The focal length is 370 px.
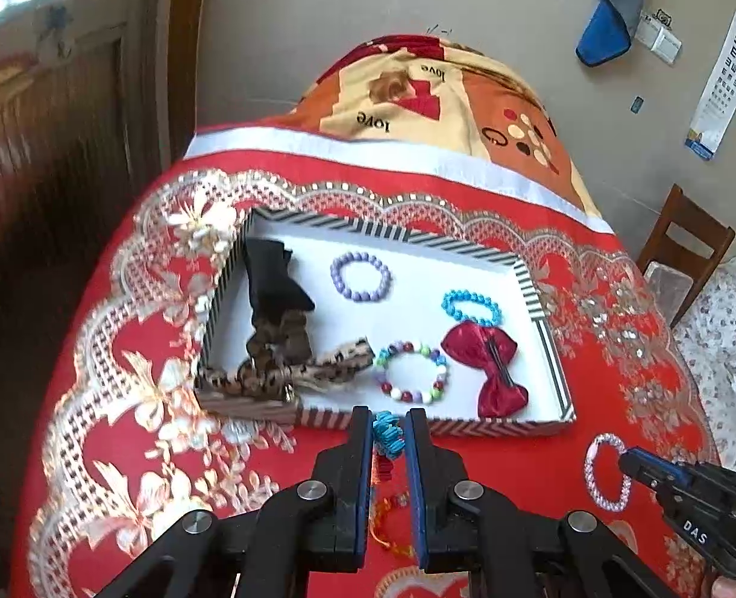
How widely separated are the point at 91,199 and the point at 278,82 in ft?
1.47

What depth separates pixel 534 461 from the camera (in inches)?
11.65

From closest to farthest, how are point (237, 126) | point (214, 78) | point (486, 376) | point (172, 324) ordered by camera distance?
point (172, 324) < point (486, 376) < point (237, 126) < point (214, 78)

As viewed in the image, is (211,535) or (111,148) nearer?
(211,535)

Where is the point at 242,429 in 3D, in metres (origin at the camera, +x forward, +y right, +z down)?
(0.265, -0.099, 0.099)

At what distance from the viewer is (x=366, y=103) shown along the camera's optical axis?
1.690ft

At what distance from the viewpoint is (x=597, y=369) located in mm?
396

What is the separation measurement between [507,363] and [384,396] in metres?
0.14

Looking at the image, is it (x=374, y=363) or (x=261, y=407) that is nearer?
(x=261, y=407)

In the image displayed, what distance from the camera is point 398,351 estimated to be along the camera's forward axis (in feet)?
1.13

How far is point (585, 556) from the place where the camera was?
0.155 ft

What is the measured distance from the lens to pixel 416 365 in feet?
1.12

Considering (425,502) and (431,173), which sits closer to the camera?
(425,502)

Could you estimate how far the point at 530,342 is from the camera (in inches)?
15.19

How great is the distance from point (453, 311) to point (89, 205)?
22.07 inches

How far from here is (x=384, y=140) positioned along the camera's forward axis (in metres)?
0.49

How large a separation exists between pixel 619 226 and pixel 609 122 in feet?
1.29

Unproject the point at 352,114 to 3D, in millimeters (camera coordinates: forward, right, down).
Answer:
(492, -25, -267)

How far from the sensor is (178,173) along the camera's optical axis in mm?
425

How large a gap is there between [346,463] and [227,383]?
0.533ft

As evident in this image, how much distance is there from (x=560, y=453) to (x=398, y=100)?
525 mm

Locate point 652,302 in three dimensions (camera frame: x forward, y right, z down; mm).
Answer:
(518, 501, -5)

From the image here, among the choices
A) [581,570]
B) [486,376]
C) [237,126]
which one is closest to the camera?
[581,570]
